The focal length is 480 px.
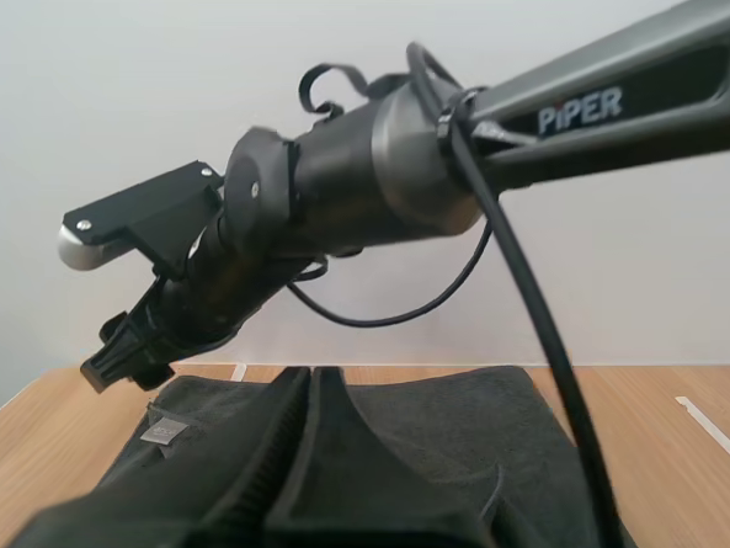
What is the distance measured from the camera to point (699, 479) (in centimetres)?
37.0

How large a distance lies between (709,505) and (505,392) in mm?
169

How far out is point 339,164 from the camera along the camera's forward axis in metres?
0.187

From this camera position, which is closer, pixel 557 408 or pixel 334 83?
pixel 334 83

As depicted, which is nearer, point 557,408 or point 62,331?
point 557,408

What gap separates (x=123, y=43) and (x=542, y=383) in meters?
0.506

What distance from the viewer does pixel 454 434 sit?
41.7 cm

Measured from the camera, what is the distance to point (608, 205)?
1.486ft

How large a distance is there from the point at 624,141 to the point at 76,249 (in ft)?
0.891

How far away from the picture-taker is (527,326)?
507mm

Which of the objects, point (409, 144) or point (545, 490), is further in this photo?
point (545, 490)

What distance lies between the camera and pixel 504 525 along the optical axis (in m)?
0.326

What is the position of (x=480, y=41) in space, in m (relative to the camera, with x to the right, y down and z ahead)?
(0.097, -0.196, 0.397)

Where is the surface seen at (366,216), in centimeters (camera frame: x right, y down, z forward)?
(0.1, -2.3, 18.9)

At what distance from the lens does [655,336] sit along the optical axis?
509mm

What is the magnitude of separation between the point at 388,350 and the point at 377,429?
0.113 m

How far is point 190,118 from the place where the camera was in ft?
1.399

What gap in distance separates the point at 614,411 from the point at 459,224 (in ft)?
1.193

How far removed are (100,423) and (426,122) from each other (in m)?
0.427

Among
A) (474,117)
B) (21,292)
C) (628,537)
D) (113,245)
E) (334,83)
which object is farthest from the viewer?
(21,292)

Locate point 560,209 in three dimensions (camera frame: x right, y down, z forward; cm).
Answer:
(18.7, -6.1, 45.6)

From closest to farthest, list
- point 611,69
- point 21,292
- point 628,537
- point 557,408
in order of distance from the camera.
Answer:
point 611,69 < point 628,537 < point 557,408 < point 21,292

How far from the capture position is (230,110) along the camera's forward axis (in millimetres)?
423
